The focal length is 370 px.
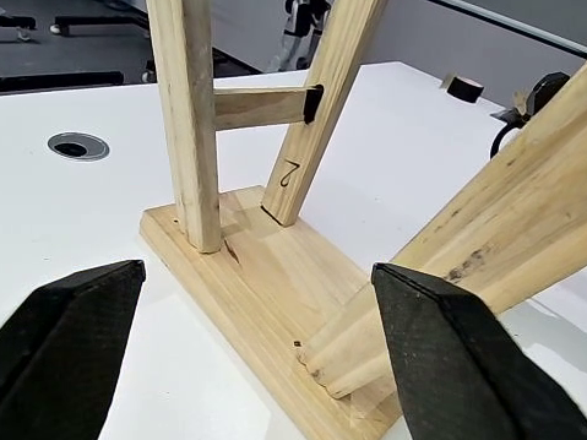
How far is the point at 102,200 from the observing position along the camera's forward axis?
334 millimetres

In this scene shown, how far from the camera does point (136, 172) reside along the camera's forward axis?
0.386m

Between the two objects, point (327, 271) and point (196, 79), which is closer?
point (196, 79)

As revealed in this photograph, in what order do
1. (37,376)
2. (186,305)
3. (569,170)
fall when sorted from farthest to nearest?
(186,305)
(569,170)
(37,376)

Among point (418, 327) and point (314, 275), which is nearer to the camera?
point (418, 327)

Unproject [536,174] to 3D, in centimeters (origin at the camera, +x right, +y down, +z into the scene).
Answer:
(6.7, -1.2, 10.9)

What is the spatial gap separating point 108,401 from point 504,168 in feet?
0.396

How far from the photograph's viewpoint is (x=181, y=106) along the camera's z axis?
205mm

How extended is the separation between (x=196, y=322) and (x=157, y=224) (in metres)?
0.086

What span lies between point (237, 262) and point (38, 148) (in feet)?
0.820

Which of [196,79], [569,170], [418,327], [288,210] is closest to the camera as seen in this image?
[418,327]

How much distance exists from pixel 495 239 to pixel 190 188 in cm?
17.8

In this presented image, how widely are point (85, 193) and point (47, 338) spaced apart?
0.321 meters

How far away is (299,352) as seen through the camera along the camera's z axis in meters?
0.232

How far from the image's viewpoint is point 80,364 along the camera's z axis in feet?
0.213

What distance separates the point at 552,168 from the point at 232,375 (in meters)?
0.205

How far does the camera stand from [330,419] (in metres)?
0.210

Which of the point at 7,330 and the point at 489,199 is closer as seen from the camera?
the point at 7,330

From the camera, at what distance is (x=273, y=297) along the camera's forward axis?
0.881 feet

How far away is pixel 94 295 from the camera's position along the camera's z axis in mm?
72

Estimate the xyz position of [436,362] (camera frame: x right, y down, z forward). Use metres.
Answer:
(0.026, 0.026, 0.069)

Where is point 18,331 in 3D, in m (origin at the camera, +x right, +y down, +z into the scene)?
(-0.045, 0.018, 0.057)

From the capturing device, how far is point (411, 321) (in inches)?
3.18
